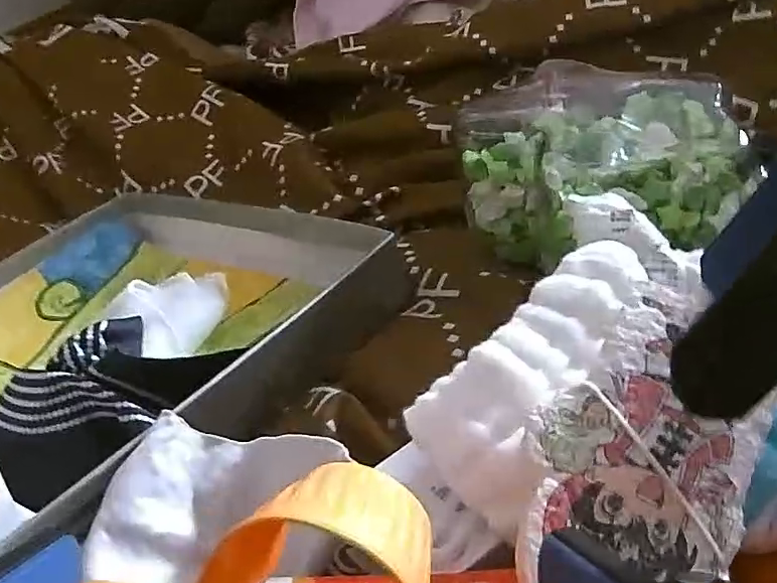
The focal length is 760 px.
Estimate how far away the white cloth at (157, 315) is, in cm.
38.0
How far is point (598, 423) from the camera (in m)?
0.183
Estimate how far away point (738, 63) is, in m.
0.351
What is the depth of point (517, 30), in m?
0.440
